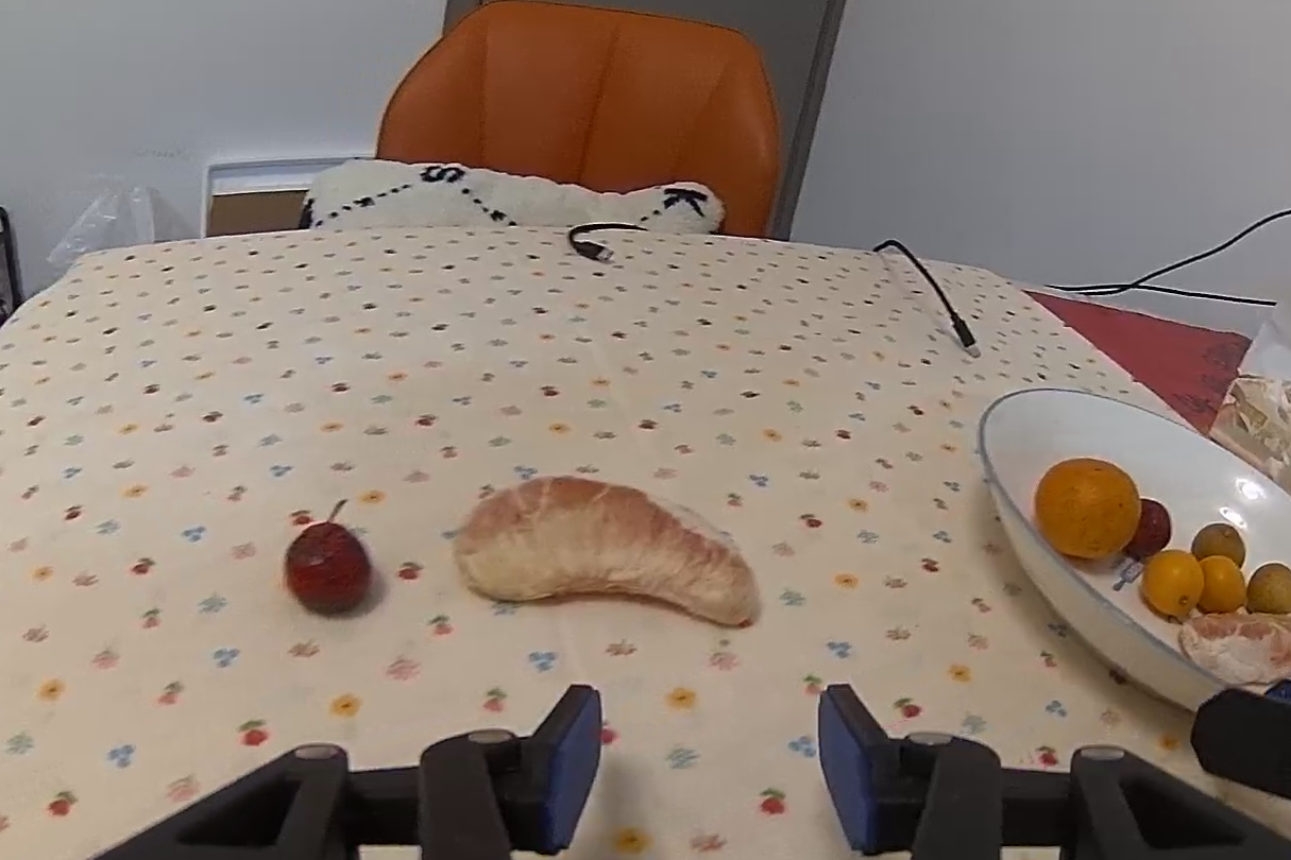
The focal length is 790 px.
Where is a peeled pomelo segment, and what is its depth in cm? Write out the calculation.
Pixel: (607, 553)
Opposite edges: (457, 530), (749, 563)
Apparent span = sqrt((749 - 457)**2 + (563 - 530)**2) = 294 px
Physical span ~ 8.7 cm
Distance = focal length * physical span / apparent span = 790 * 8.7 / 294 = 23.4 cm
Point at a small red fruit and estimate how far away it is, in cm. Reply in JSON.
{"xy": [327, 564], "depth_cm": 19.4}
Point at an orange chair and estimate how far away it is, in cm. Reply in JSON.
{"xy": [585, 116], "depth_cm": 86.6}
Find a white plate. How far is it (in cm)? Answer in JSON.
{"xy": [1287, 551], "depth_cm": 30.4}
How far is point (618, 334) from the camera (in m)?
0.385
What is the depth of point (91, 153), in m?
1.140
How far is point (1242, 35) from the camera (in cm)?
73.5
